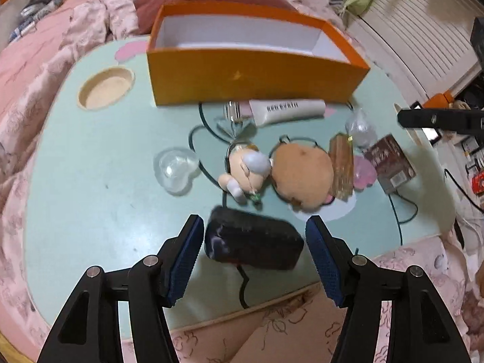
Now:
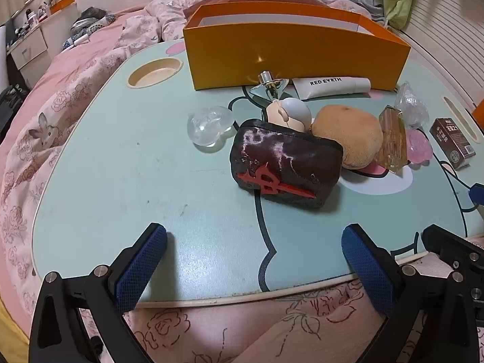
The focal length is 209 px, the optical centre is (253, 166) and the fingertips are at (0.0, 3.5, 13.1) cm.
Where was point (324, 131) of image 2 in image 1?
[282, 175]
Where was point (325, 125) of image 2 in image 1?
[283, 169]
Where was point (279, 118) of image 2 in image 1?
[241, 173]
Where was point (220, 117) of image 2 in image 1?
[185, 160]
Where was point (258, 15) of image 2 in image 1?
[217, 19]
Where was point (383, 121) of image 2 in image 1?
[334, 147]
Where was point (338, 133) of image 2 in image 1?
[296, 180]
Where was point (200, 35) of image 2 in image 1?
[164, 59]
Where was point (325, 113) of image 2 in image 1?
[282, 156]
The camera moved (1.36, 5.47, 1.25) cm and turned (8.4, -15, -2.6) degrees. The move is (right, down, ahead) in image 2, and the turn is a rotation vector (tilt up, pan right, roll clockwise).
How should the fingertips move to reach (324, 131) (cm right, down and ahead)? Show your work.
Match in image 1: (282, 175)
Lens distortion: small
Without the rotation = (282, 175) rotated by (-8.4, 15, 2.6) degrees = (341, 211)
Parallax in y = 211 - 131 = 80 px
Pixels from centre = 211 - 166 = 45 px
Depth = (focal length * move down - pixels from centre * move ahead) / parallax = (209 * 5.47 - 45 * 1.25) / 80 = (1143.23 - 56.25) / 80 = 1086.98 / 80 = 13.6 cm
Right of the camera ~ 4.9 cm
Down from the camera ~ -2.4 cm
From the fingertips = (right, down, depth) - fingertips = (4.9, -2.4, 13.6) - (0.0, 3.5, 13.1) = (4.9, -5.9, 0.5) cm
If I closed now, would that point be between the fingertips? no
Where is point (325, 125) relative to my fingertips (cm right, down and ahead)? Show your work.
Match in image 1: (283, 169)
Lens distortion: small
Without the rotation = (283, 169) rotated by (-8.4, 15, 2.6) degrees = (342, 204)
Parallax in y = 204 - 125 = 79 px
Pixels from centre = 204 - 166 = 38 px
Depth = (focal length * move down - pixels from centre * move ahead) / parallax = (209 * 5.47 - 38 * 1.25) / 79 = (1143.23 - 47.5) / 79 = 1095.73 / 79 = 13.9 cm
Right of the camera ~ 5.1 cm
Down from the camera ~ -2.9 cm
From the fingertips = (right, down, depth) - fingertips = (5.1, -2.9, 13.9) - (0.0, 3.5, 13.1) = (5.1, -6.4, 0.8) cm
If I closed now, would that point be between the fingertips? no
